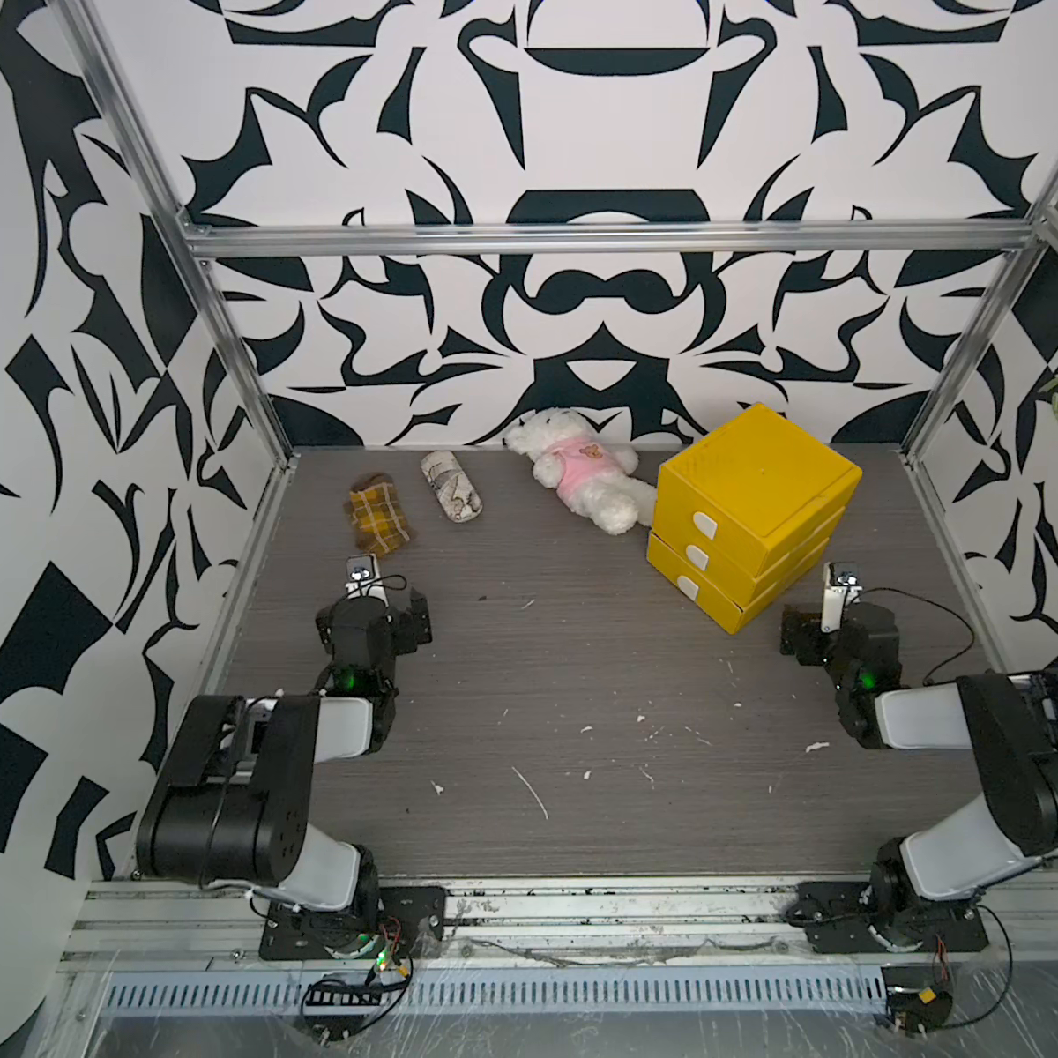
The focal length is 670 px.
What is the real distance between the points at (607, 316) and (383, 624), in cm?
60.6
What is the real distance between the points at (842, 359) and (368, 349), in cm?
79.8
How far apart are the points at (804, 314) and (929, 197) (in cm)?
22.2
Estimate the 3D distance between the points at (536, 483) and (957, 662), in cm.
61.9
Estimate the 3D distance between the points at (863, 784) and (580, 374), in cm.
74.9
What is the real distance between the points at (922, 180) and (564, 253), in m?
0.49
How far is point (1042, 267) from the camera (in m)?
0.96
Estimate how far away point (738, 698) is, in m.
0.93
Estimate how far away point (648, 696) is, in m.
0.93
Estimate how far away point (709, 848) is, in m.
0.81
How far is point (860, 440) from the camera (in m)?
1.26
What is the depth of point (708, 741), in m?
0.89
